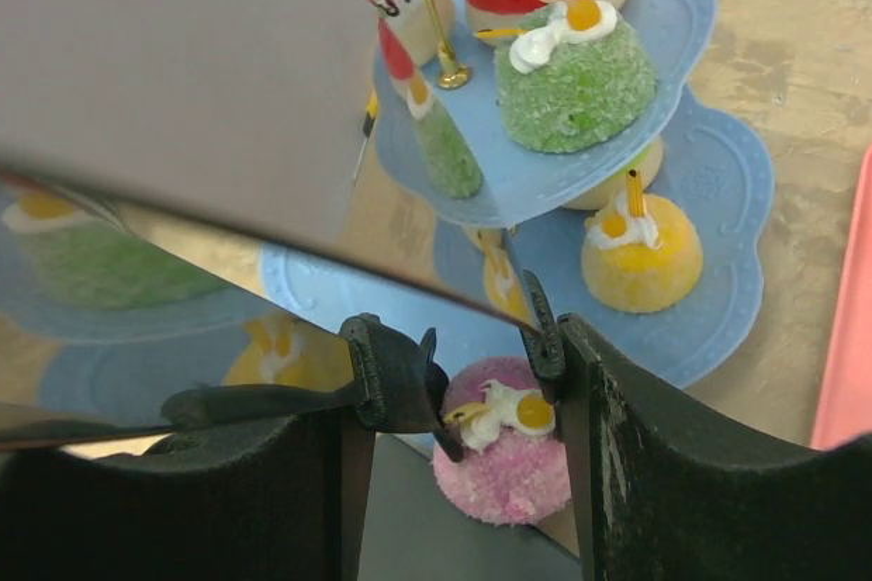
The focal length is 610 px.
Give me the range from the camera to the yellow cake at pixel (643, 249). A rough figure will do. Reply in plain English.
The distance from the camera to the yellow cake at pixel (643, 249) is 10 inches.
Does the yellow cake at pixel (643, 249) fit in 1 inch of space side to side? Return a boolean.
false
